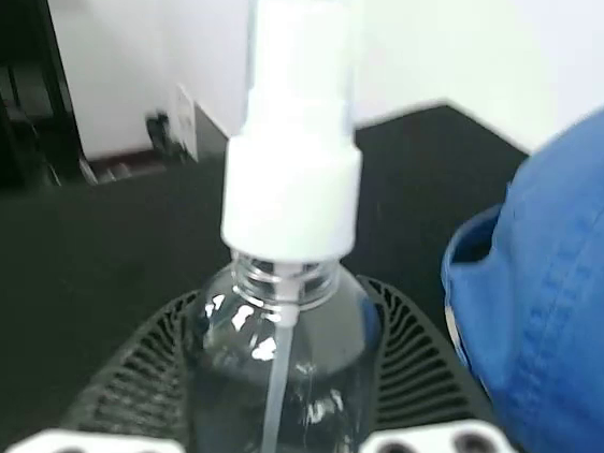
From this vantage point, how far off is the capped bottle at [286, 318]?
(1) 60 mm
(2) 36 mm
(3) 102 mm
(3)
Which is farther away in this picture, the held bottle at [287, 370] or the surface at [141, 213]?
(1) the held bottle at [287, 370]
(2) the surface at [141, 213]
(2)
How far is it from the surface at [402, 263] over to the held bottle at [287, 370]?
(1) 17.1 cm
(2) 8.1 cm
(1)
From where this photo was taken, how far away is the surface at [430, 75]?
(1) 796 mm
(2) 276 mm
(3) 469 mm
(3)
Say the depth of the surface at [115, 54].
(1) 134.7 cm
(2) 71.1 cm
(1)
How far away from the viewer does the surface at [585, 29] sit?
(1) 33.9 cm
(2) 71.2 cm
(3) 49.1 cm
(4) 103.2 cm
(1)
